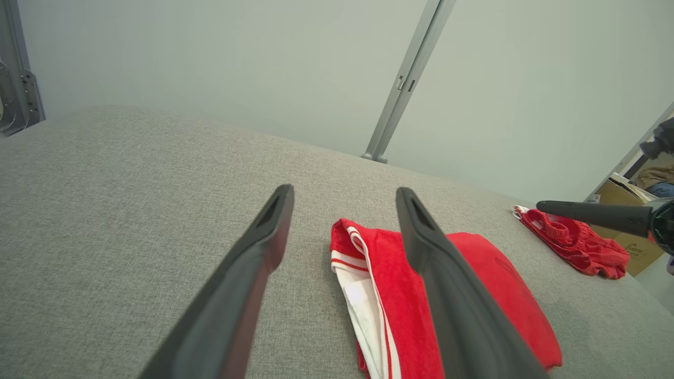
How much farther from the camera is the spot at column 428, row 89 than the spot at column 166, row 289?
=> 0.590 metres
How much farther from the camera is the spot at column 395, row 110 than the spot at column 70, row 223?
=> 0.604 metres
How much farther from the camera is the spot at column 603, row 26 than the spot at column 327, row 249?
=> 0.448 metres
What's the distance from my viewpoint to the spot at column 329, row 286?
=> 0.234 metres
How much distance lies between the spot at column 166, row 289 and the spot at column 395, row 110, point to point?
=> 0.755 metres
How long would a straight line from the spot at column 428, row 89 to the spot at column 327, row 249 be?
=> 0.686 metres
